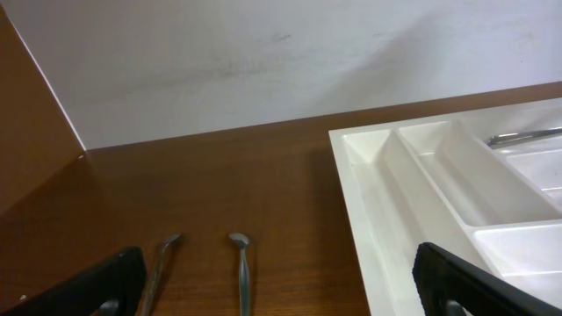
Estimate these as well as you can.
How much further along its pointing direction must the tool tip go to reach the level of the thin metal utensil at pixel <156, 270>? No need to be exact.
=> The forward distance from the fingertips along the tool axis to the thin metal utensil at pixel <156, 270> is 16 cm.
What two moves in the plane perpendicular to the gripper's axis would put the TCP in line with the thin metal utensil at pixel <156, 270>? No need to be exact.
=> The in-plane displacement from the gripper axis to the thin metal utensil at pixel <156, 270> amounts to 14 cm to the left and 18 cm down.
